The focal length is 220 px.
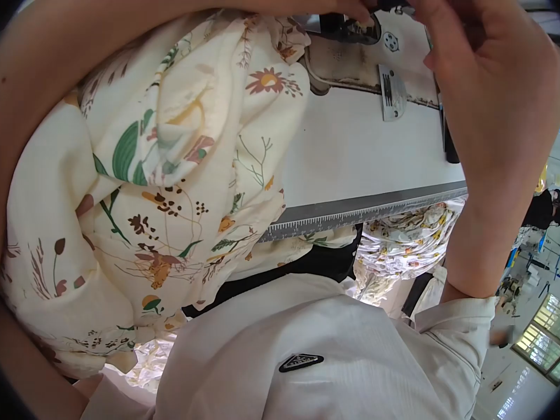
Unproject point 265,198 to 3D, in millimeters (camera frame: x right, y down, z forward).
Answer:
(-9, -7, 130)

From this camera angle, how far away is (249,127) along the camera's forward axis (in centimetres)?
11.1

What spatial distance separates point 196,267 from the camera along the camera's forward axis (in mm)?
114

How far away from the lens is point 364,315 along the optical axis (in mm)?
264

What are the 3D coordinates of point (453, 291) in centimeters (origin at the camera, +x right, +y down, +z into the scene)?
(23.5, 11.4, 20.7)

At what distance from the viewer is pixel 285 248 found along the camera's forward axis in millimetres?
345

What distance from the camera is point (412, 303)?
1698 millimetres

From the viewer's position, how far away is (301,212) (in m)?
0.20

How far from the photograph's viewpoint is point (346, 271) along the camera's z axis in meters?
0.41

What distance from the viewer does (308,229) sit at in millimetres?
212

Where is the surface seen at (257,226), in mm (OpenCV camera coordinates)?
(-17, 13, 161)

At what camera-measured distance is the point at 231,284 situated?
304mm
